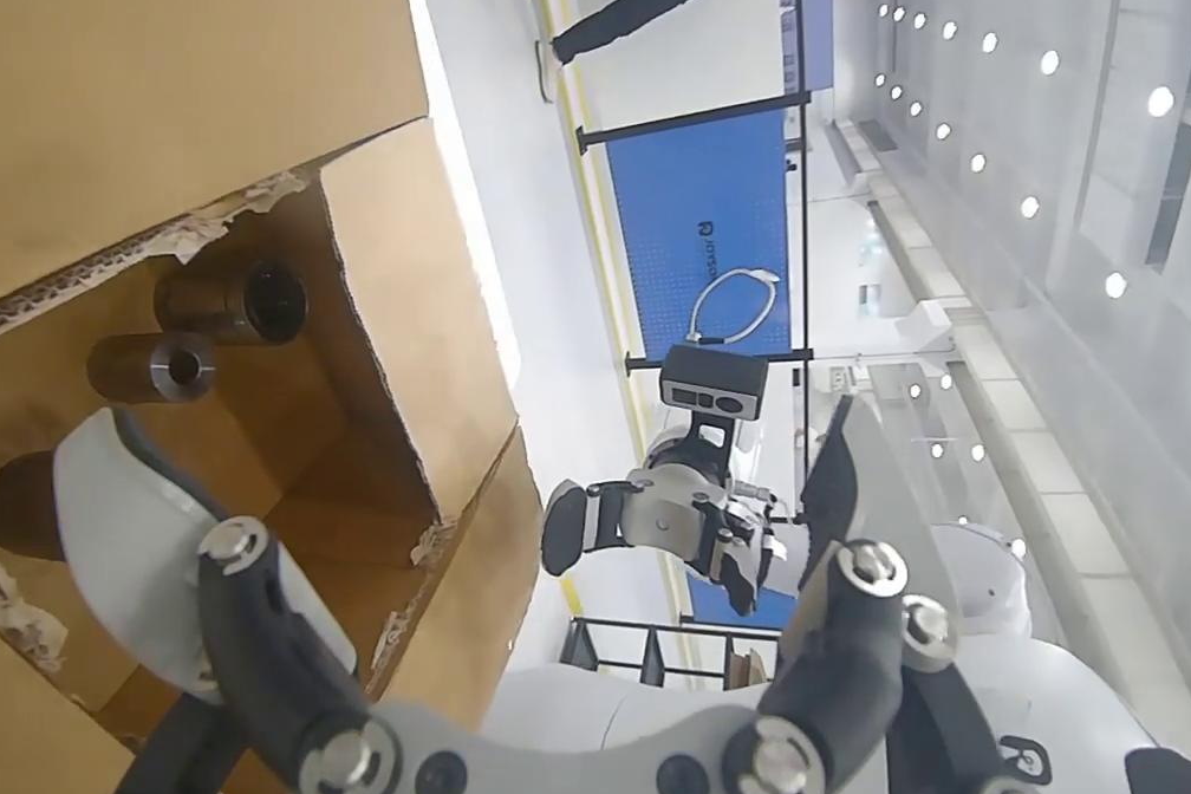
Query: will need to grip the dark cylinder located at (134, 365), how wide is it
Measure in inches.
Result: roughly 1.3 inches
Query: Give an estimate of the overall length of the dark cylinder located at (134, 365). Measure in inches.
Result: roughly 2.5 inches
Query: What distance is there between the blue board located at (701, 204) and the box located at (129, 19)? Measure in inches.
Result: roughly 120.2 inches
